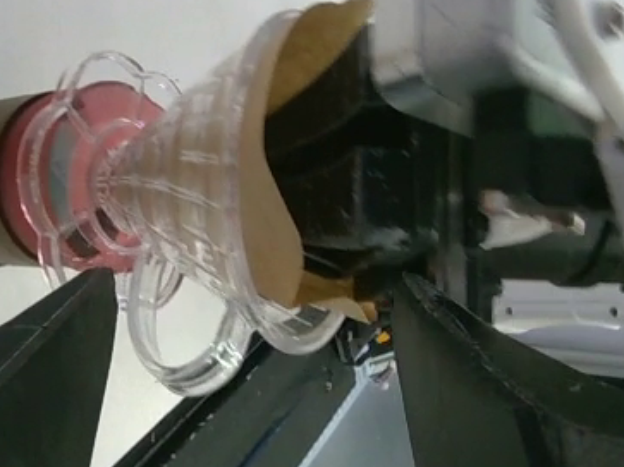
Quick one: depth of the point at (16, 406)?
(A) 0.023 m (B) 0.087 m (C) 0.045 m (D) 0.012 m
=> (B) 0.087 m
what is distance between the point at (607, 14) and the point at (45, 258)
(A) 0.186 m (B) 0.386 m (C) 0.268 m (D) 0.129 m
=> (A) 0.186 m
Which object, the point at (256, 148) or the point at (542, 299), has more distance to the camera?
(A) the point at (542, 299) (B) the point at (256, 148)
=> (A) the point at (542, 299)
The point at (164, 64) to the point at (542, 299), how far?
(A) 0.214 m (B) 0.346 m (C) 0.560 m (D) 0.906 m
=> (B) 0.346 m
